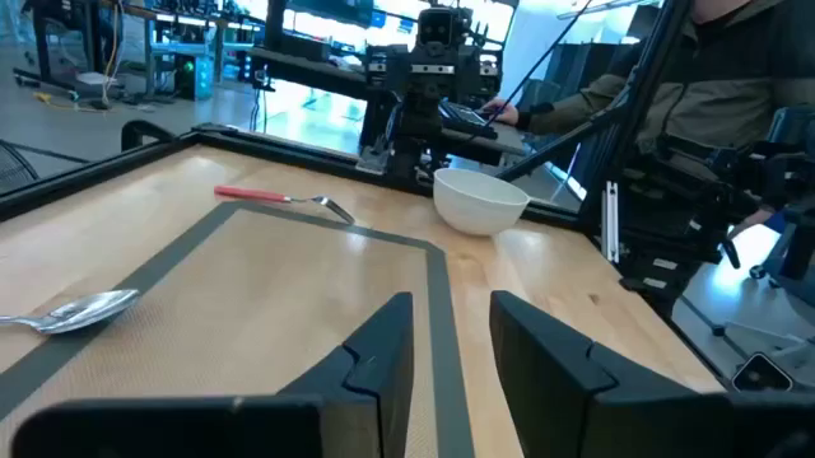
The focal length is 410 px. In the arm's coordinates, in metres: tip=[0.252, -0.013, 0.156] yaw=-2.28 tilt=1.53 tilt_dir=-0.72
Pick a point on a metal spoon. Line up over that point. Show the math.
Metal spoon: pixel (94, 307)
Spot straight below the gripper: below the picture
Gap right in the picture ≈ -0.205 m
Gap up in the picture ≈ 0.153 m
Picture right, in the arm's axes = (cos(yaw), sin(yaw)) = (cos(-2.28), sin(-2.28)) = (-0.651, -0.759)
Picture up, in the arm's axes = (-sin(yaw), cos(yaw)) = (0.759, -0.651)
Move = gap right × picture right + gap up × picture up = -0.205 × (-0.651, -0.759) + 0.153 × (0.759, -0.651) = (0.250, 0.056) m
Goal = tip + move = (0.252, -0.013) + (0.250, 0.056) = (0.502, 0.043) m
Distance to move = √(0.250² + 0.056²) = 0.256 m
Lined up already (within 0.02 m)? 0.256 ≥ 0.02, so no
